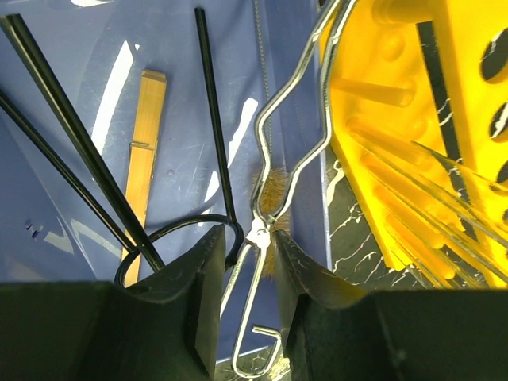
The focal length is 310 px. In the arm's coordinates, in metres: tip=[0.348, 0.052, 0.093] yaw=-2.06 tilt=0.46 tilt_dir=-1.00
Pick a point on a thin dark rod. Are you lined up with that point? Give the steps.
Thin dark rod: at (14, 28)
Going straight down, the gripper lands at: (226, 174)
Offset right in the picture ≈ -0.067 m
Offset up in the picture ≈ 0.087 m
Picture right, in the arm's axes = (cos(yaw), sin(yaw)) = (cos(-2.06), sin(-2.06)) = (-0.470, -0.883)
Picture up, in the arm's axes = (-sin(yaw), cos(yaw)) = (0.883, -0.470)
Move = offset right × picture right + offset up × picture up = -0.067 × (-0.470, -0.883) + 0.087 × (0.883, -0.470) = (0.108, 0.018) m
Goal = tip + move = (0.348, 0.052) + (0.108, 0.018) = (0.456, 0.070) m
Distance to move = √(0.108² + 0.018²) = 0.109 m
Lined up (within 0.02 m)? 0.109 ≥ 0.02, so no
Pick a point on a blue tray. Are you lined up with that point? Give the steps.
Blue tray: at (98, 48)
Going straight down, the gripper lands at: (226, 174)
Offset right in the picture ≈ -0.067 m
Offset up in the picture ≈ 0.080 m
Picture right, in the arm's axes = (cos(yaw), sin(yaw)) = (cos(-2.06), sin(-2.06)) = (-0.470, -0.883)
Picture up, in the arm's axes = (-sin(yaw), cos(yaw)) = (0.883, -0.470)
Move = offset right × picture right + offset up × picture up = -0.067 × (-0.470, -0.883) + 0.080 × (0.883, -0.470) = (0.102, 0.022) m
Goal = tip + move = (0.348, 0.052) + (0.102, 0.022) = (0.450, 0.074) m
Distance to move = √(0.102² + 0.022²) = 0.104 m
Lined up (within 0.02 m)? 0.104 ≥ 0.02, so no
